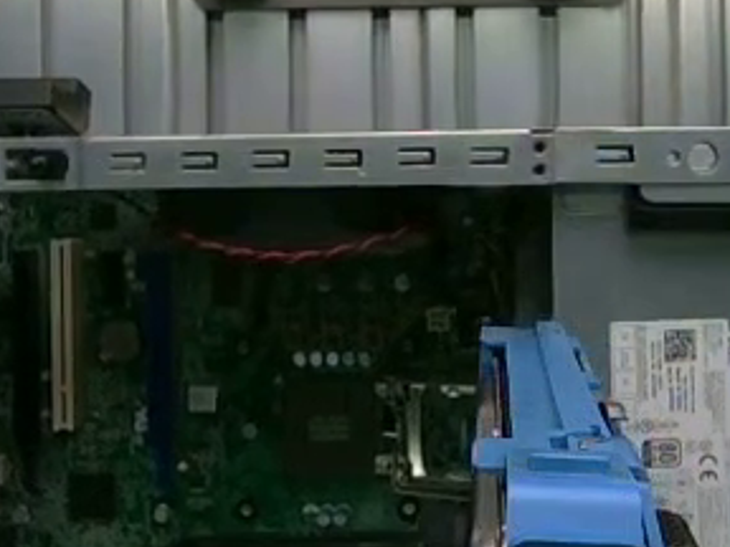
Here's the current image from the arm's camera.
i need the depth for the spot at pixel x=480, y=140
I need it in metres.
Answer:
Approximately 0.299m.
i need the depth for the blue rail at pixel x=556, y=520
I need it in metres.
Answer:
Approximately 0.126m.
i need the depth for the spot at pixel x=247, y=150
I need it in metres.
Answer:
Approximately 0.308m.
